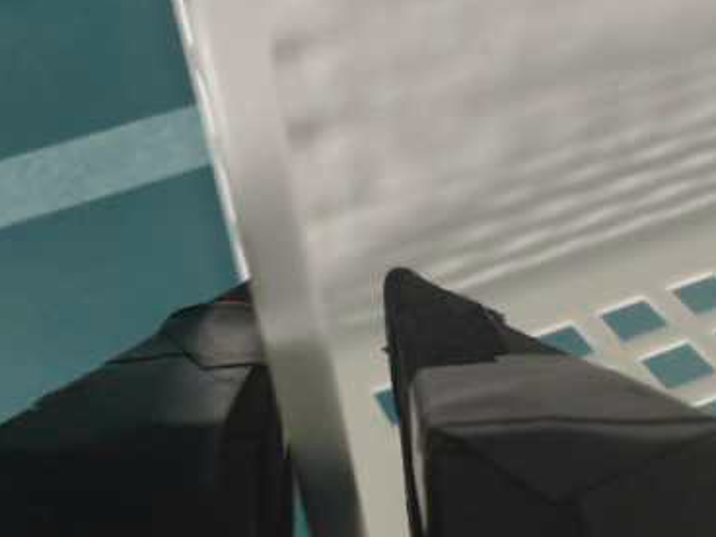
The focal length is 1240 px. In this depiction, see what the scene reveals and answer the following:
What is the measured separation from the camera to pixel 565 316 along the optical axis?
0.238 metres

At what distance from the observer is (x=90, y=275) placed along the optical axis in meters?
0.222

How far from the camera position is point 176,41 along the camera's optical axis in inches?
8.14

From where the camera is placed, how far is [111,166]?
21.3 centimetres

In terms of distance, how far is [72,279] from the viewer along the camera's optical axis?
0.221 metres

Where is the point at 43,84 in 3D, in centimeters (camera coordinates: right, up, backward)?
(-5.1, 3.0, -20.2)

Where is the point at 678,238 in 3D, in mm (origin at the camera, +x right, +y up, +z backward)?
(65, 6, -250)

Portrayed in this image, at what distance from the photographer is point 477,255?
0.238 meters

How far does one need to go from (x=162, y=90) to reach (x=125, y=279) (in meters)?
0.037

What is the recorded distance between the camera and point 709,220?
252 mm

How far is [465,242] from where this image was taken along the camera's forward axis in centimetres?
23.5

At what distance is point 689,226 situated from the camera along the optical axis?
251 mm

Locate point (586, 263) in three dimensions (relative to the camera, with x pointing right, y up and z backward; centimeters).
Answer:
(4.5, 0.1, -24.6)
